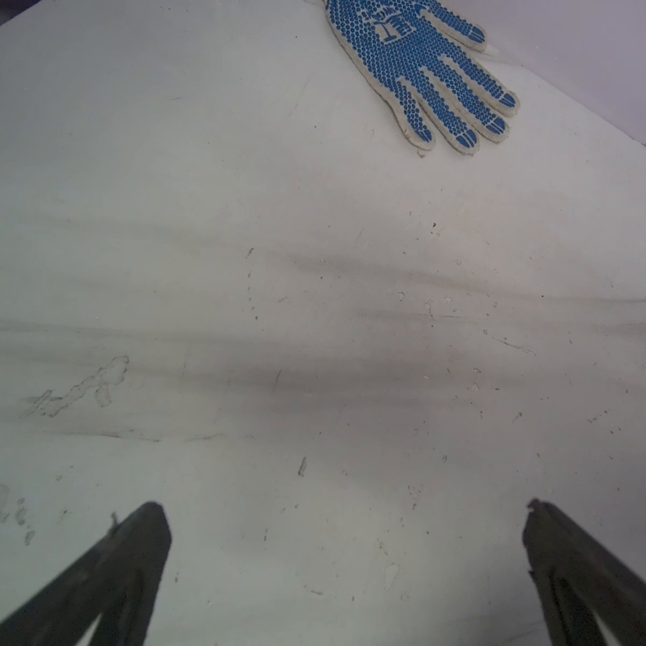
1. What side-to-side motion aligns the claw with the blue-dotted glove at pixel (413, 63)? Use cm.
5.0 cm to the right, more or less.
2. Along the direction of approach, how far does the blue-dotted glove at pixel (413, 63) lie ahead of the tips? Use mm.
About 303 mm, forward only.
